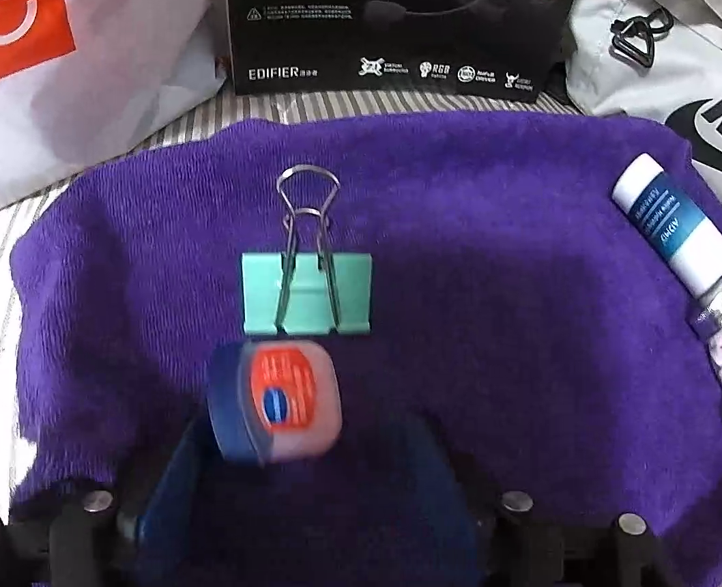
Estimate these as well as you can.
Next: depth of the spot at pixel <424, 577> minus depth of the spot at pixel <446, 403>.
-3 centimetres

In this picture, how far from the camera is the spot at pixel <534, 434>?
13 centimetres

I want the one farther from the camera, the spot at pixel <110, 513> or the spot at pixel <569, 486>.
the spot at pixel <569, 486>

